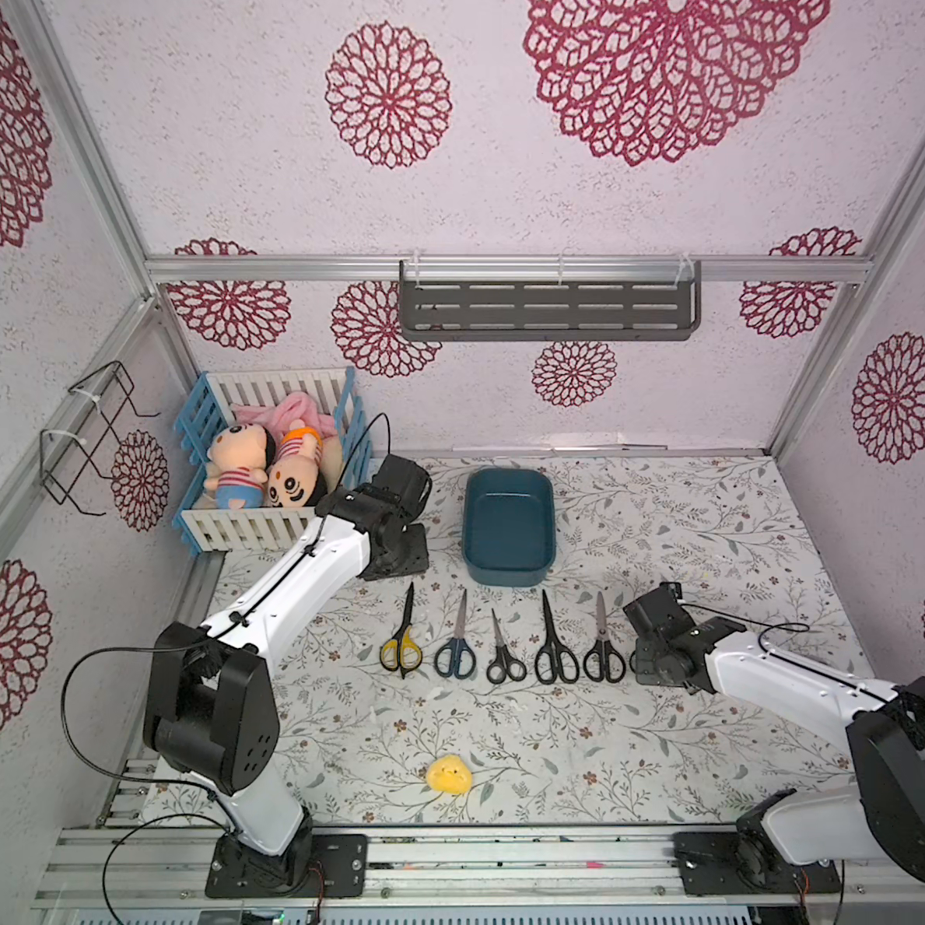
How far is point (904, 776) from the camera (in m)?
0.43
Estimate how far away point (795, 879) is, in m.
0.69
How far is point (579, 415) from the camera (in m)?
1.24
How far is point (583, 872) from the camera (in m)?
0.76
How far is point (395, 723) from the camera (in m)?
0.88
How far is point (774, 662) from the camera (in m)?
0.57
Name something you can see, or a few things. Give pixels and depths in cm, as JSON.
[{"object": "blue handled scissors", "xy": [456, 657], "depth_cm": 94.9}, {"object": "teal plastic storage box", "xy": [509, 520], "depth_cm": 111.2}, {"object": "small grey handled scissors", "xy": [516, 670], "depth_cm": 93.2}, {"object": "large black scissors", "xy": [556, 662], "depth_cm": 93.5}, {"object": "yellow black handled scissors", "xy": [401, 653], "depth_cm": 95.0}, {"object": "yellow plush toy", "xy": [447, 773], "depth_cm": 80.9}]
